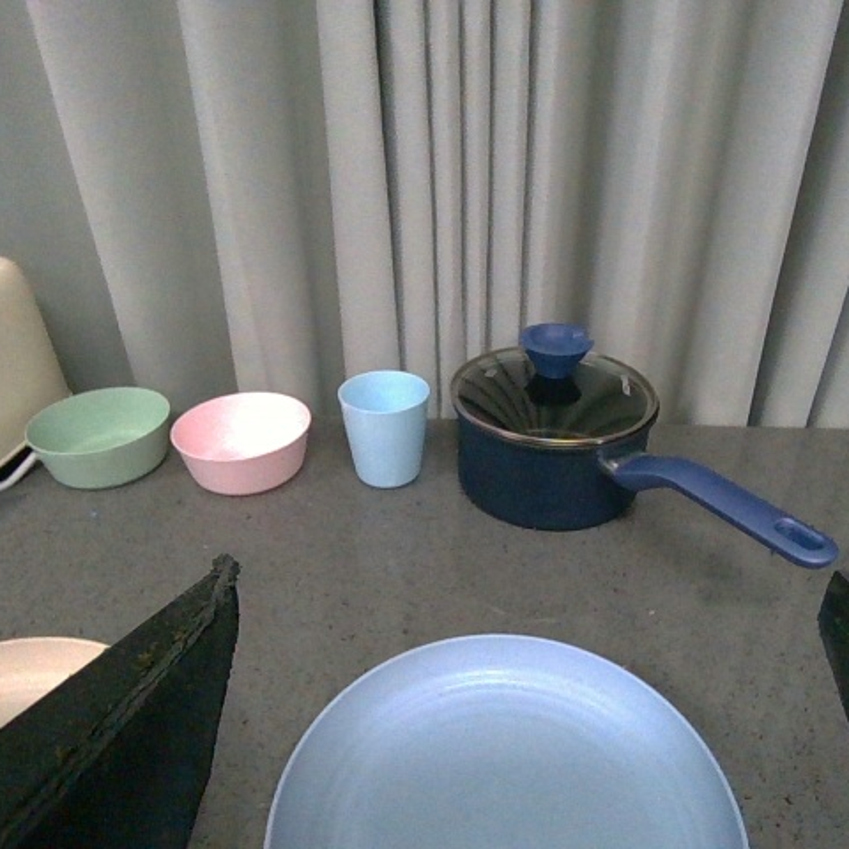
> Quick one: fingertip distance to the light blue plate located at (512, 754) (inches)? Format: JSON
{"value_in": 12.3}
